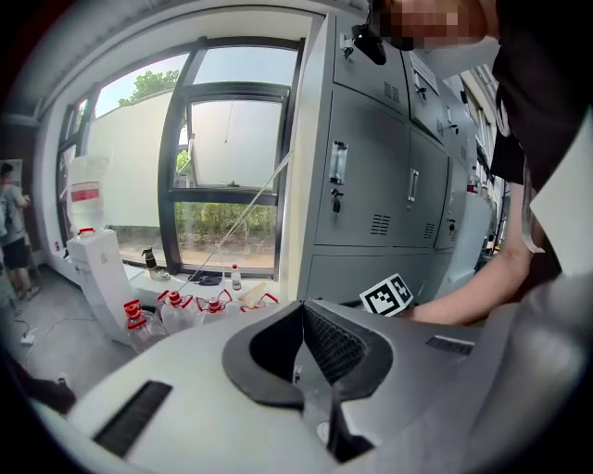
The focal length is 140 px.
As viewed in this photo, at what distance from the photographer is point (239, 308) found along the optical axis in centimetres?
68.8

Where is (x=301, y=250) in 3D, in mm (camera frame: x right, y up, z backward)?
(9, -44, -377)

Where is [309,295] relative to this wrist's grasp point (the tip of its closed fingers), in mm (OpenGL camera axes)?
(26, -140, -306)

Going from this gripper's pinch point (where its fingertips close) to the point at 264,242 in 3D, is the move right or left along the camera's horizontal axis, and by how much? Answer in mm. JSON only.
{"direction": "left", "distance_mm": 291}

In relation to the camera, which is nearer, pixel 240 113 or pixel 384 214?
pixel 384 214

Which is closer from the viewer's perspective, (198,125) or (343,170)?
(343,170)

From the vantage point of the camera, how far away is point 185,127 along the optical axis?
2.439ft

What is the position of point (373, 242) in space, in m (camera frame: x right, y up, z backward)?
(0.237, -0.025, -0.407)

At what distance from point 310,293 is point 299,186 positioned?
346 mm

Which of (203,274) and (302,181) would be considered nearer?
(302,181)

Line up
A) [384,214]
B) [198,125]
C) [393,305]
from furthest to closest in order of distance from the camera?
1. [198,125]
2. [384,214]
3. [393,305]

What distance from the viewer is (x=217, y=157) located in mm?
888

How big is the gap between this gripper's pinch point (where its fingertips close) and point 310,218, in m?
0.26

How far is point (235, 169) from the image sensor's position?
3.095 ft

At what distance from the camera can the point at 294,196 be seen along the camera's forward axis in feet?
1.80

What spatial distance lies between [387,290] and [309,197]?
26.3 cm

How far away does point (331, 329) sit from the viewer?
0.07 meters

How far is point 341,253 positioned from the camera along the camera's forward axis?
1.287 feet

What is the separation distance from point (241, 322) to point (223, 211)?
3.602 ft

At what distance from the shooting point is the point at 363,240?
1.301ft

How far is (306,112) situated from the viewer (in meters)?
0.40

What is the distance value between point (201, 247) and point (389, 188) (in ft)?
4.33

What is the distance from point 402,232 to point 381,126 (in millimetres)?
352

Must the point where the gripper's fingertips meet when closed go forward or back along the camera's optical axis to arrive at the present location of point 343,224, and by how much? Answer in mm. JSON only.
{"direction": "forward", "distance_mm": 259}

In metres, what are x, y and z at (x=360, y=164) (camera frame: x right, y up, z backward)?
(0.167, 0.187, -0.332)

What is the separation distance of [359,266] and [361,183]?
0.25m

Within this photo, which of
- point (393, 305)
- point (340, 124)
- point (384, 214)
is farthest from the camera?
point (384, 214)
